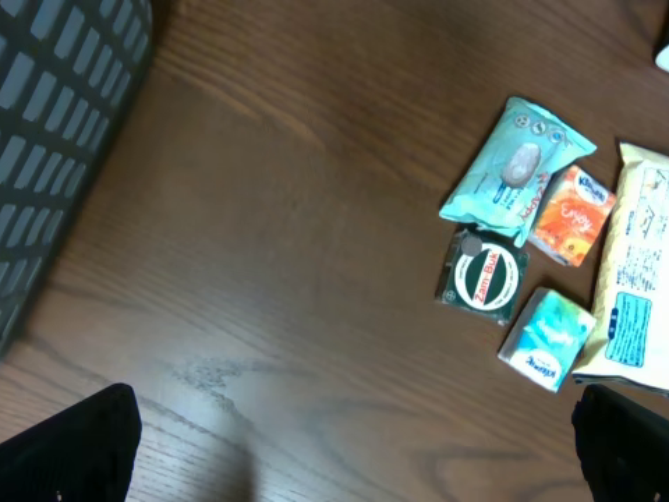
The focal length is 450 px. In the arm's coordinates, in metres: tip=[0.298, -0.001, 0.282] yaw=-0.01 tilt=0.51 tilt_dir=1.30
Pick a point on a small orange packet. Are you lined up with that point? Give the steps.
Small orange packet: pixel (580, 202)
Going straight down, the gripper lands at: (302, 303)
Offset right in the image ≈ 0.231 m
Offset up in the image ≈ 0.087 m
Image right, in the arm's axes = (cos(yaw), sin(yaw)) = (cos(-0.01), sin(-0.01)) = (1.000, -0.010)
Image up, in the arm's axes = (-sin(yaw), cos(yaw)) = (0.010, 1.000)
Move = offset right * image right + offset up * image up = 0.231 * (1.000, -0.010) + 0.087 * (0.010, 1.000) = (0.232, 0.085) m
Target = tip + move = (0.298, -0.001) + (0.232, 0.085) = (0.530, 0.084) m
Length of the move = sqrt(0.232^2 + 0.085^2) = 0.247 m
Lined up (within 0.02 m)? 0.247 >= 0.02, so no
